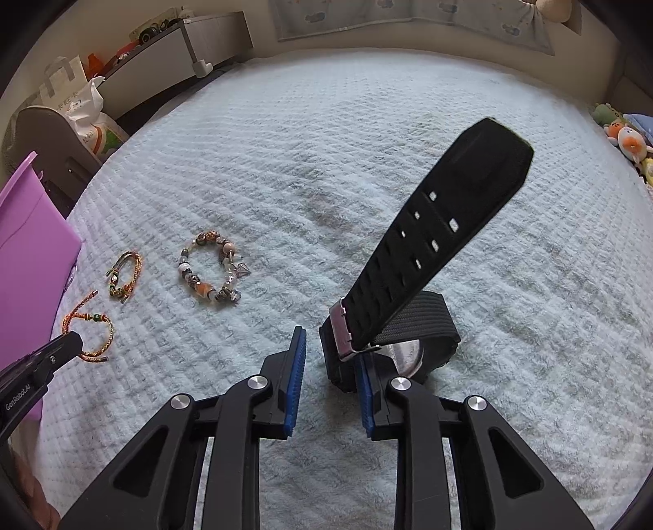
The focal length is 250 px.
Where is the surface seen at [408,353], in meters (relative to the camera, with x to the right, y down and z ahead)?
(0.036, 0.033, 0.105)

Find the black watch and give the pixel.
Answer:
(391,347)

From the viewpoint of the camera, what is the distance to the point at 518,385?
0.11 meters

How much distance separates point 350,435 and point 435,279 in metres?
0.11

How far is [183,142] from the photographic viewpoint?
0.33 metres

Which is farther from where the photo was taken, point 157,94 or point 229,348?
point 157,94

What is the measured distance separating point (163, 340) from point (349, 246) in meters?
0.16

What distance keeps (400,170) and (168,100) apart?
0.89 metres

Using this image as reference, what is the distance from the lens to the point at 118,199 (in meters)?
0.28

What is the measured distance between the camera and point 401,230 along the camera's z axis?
6.5cm

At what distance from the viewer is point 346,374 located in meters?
0.11

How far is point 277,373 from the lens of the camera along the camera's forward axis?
8.4 cm

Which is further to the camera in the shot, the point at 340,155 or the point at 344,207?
the point at 340,155

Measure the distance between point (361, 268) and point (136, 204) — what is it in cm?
31.1

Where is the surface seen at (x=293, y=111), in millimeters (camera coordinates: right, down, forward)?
(-50, -248, 311)

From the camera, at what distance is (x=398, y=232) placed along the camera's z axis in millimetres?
66

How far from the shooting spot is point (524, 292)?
139 millimetres
